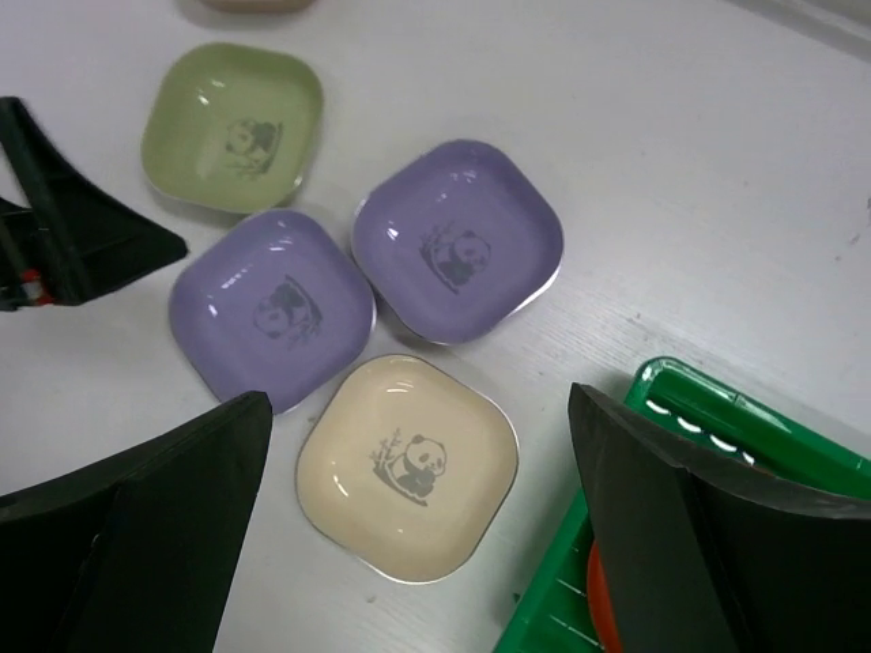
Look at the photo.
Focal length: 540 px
1. How distant is the red round plate at x=603, y=626 from the gripper fingertips? Measure in centimetres.
The red round plate at x=603, y=626 is 30.6 centimeters away.
2. sideways move needed to align with the lavender plate at x=274, y=309? Measure in centimetres.
About 12.8 centimeters to the left.
3. What is the lateral distance, with direction, from the gripper tips to the green plastic bin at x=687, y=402? Measure in centimetres.
Something like 18.5 centimeters to the right.
